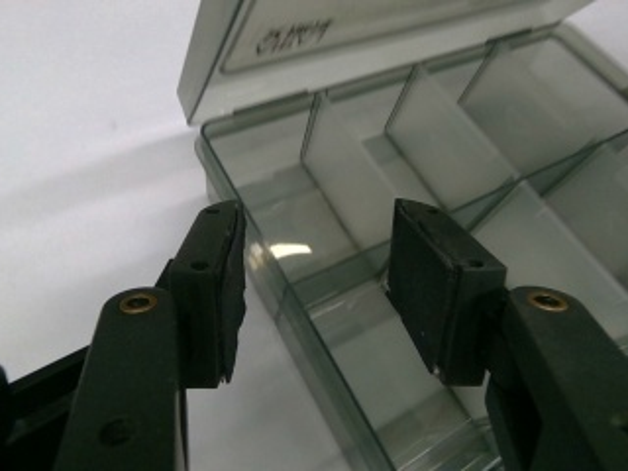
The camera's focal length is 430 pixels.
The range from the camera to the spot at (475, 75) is 8.3 in.
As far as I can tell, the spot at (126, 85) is 7.9 in from the camera.
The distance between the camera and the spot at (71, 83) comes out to 7.7 in.
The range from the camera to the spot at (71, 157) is 7.0 in.
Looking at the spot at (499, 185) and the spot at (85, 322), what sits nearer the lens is the spot at (85, 322).
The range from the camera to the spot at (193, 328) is 3.1 in.
